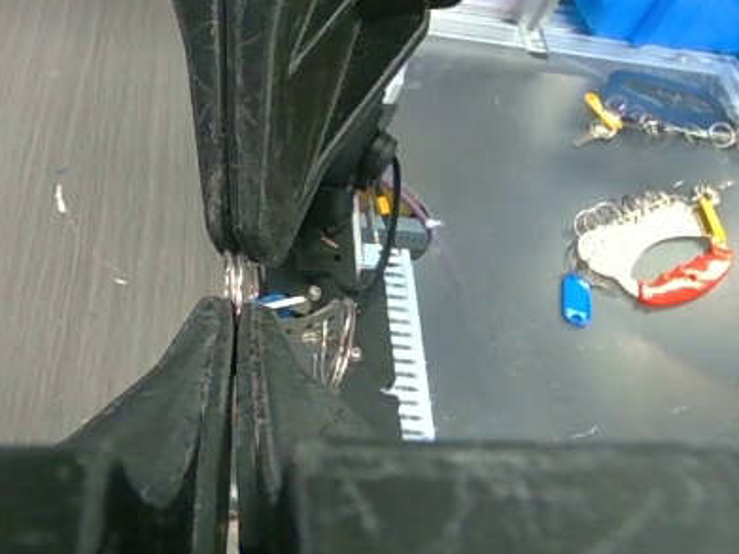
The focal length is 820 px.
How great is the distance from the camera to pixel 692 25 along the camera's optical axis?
0.914m

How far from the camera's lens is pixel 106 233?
23.68 inches

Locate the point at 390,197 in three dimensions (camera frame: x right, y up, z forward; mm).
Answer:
(16, 68, 703)

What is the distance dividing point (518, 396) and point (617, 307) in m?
0.134

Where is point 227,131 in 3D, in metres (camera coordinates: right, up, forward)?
(-0.027, 0.027, 0.149)

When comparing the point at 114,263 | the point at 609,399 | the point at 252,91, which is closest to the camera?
the point at 252,91

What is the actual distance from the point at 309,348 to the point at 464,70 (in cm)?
37.8

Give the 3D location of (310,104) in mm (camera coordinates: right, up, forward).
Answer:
(-12, 35, 163)

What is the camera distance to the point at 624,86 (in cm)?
87.7

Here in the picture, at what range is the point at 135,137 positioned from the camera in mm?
664

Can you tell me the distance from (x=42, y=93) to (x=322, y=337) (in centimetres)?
32.5

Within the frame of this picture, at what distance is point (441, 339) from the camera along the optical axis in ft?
2.075

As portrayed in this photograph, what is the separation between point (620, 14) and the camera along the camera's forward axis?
0.895m

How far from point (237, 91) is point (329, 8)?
31 millimetres

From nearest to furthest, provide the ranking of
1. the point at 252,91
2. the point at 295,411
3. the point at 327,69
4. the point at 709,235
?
the point at 295,411 → the point at 252,91 → the point at 327,69 → the point at 709,235

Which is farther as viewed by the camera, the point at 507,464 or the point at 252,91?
the point at 252,91

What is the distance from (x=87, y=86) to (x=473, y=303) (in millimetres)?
376

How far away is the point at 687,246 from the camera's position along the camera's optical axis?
757mm

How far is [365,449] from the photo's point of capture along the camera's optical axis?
3.6 cm

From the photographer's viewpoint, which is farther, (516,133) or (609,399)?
(516,133)

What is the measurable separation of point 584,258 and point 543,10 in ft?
1.038

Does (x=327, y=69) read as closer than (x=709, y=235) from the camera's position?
Yes

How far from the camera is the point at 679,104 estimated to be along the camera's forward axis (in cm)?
88.3
